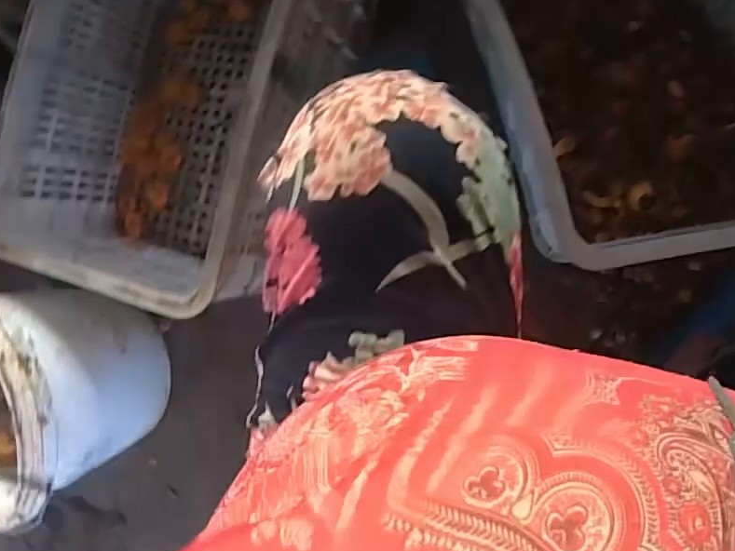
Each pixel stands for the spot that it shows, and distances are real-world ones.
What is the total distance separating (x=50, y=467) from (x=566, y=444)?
0.598 meters

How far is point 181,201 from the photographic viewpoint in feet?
2.701

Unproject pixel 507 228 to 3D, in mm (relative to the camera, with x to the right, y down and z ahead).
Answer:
(82, -28, 327)

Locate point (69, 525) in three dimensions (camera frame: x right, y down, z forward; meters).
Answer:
(-0.599, 0.495, 0.959)

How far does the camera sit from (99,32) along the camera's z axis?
69.4 centimetres

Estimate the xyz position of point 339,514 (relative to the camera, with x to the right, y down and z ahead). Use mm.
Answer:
(-7, 71, 160)

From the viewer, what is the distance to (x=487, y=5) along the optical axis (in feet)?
1.489

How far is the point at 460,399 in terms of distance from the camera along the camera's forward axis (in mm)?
188

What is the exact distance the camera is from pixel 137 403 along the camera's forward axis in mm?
762

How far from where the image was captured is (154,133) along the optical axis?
2.664ft

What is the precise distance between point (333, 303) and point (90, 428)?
502mm

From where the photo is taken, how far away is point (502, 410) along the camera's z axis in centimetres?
17.7

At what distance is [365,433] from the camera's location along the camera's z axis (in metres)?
0.189

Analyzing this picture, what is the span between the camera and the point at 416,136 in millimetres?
281
